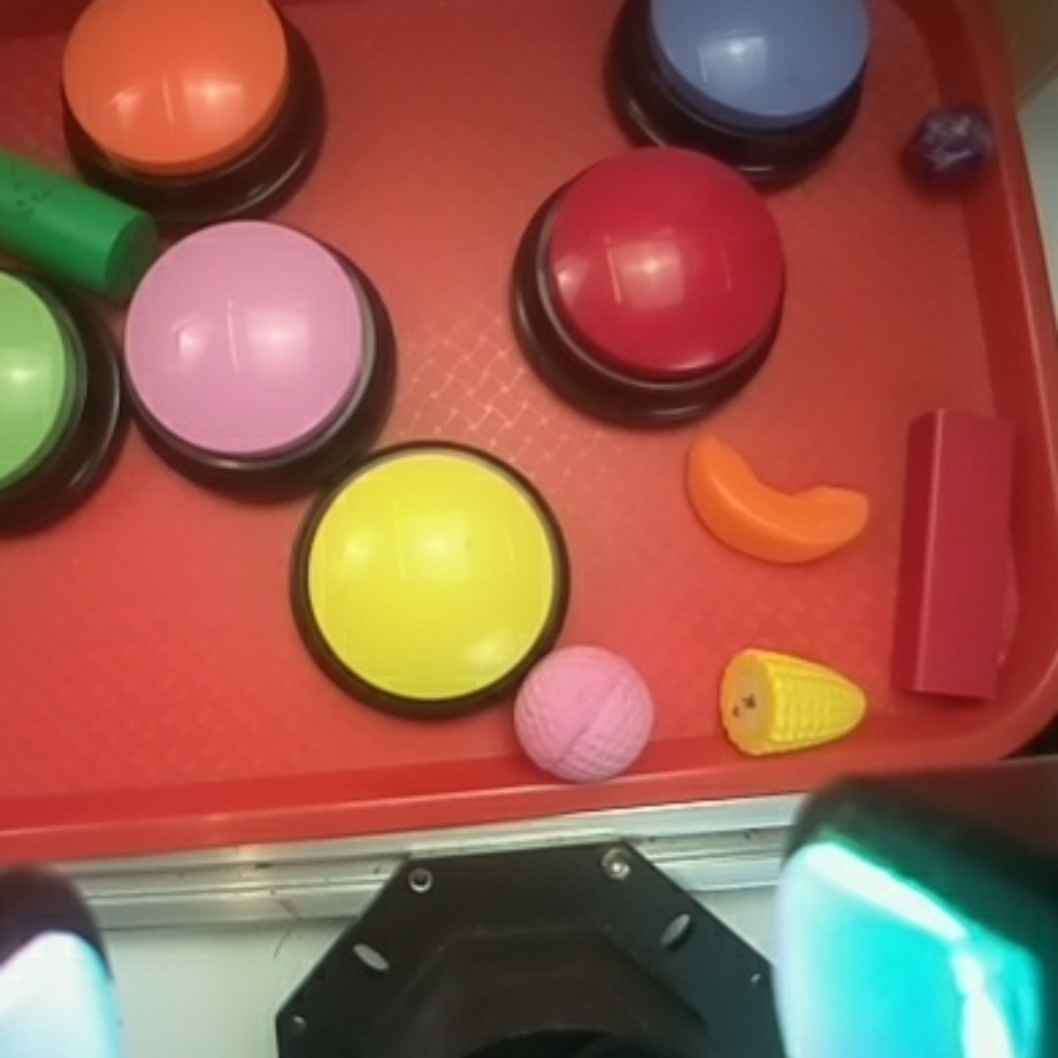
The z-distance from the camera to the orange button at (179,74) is 0.262 meters.
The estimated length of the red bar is 0.093 meters.
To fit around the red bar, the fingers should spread 0.037 meters.
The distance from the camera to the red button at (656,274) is 0.259 meters.
